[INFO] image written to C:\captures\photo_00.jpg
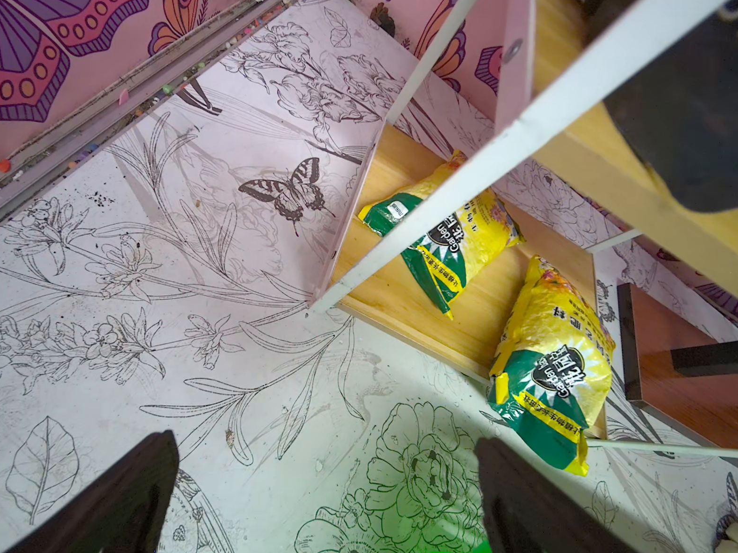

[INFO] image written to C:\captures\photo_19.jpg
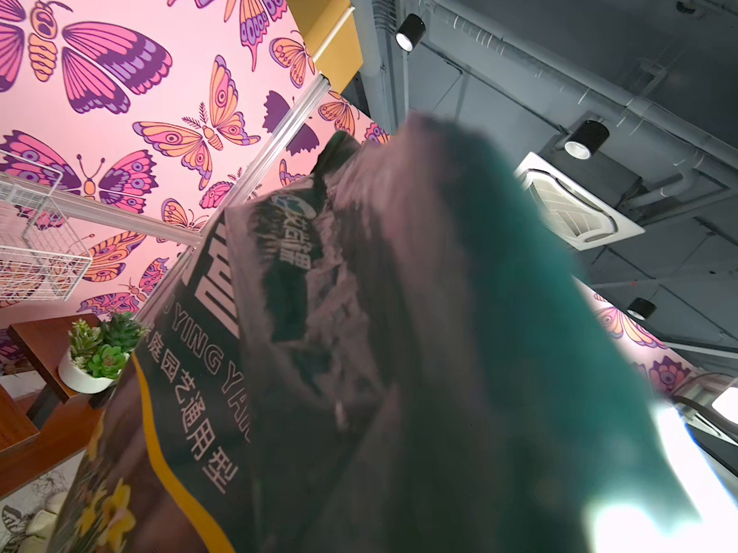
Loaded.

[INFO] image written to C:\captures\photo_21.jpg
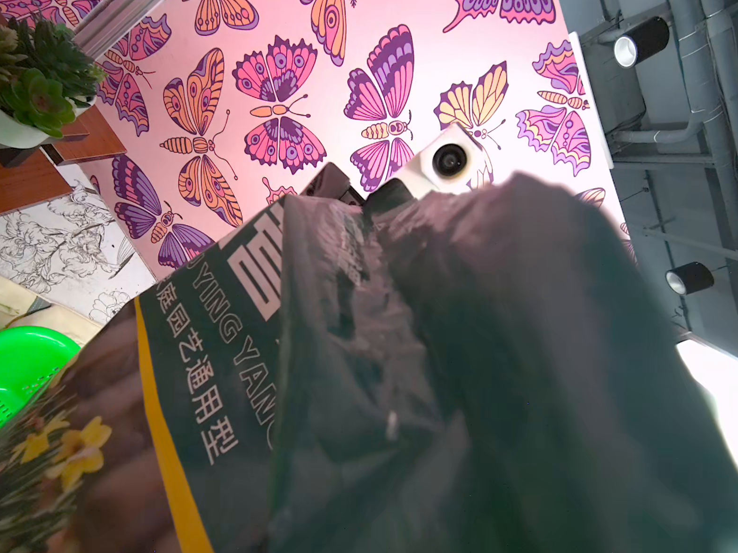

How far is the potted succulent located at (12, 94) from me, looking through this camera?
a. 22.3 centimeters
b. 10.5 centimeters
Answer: a
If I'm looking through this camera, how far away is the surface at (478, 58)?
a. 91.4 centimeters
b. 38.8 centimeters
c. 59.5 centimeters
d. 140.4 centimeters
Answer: c
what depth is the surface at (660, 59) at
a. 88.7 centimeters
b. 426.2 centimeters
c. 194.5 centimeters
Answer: c
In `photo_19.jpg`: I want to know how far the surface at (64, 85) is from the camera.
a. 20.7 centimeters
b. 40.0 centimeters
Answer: b
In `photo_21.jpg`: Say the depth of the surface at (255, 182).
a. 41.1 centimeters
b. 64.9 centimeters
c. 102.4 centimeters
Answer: b
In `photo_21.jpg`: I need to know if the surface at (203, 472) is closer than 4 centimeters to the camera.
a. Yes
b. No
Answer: b
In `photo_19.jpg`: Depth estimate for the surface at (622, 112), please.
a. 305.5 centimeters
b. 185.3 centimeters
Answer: b
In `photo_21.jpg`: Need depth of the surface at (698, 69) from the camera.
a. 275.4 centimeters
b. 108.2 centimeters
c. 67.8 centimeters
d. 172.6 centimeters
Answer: d
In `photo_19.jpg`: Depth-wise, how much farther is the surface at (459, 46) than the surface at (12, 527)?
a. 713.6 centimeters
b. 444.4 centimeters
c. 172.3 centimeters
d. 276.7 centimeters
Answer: c
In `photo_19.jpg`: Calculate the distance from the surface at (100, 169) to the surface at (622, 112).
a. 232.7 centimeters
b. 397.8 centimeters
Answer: a
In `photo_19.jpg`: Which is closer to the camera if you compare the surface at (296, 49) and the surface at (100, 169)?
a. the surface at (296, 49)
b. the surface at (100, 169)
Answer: b
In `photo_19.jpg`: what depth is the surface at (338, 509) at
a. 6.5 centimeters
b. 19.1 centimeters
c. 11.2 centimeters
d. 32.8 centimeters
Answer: a
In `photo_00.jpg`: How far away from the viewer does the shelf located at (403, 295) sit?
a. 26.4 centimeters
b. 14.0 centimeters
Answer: a
